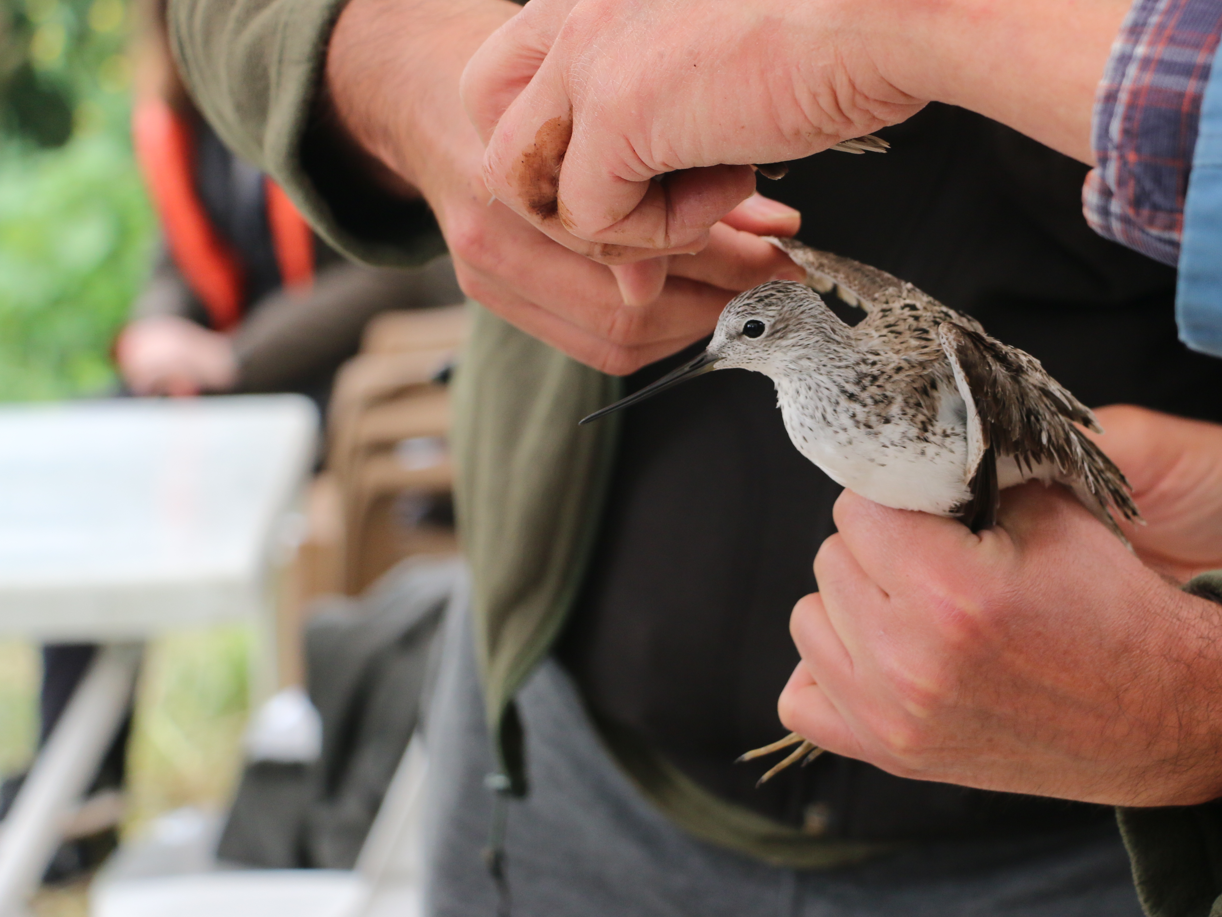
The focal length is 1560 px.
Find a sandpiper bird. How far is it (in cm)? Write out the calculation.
Position in the image: (906, 403)
Endpoints: (722, 318), (1137, 511)
Size in pixels = sqrt((1137 - 722)^2 + (511 - 318)^2) = 458 px
True size: about 11.8 cm
Depth = focal length * true size / size in pixels = 1560 * 11.8 / 458 = 40.2 cm
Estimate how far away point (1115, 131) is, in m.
0.291
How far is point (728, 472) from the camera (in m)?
0.500
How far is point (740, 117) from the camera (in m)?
0.336
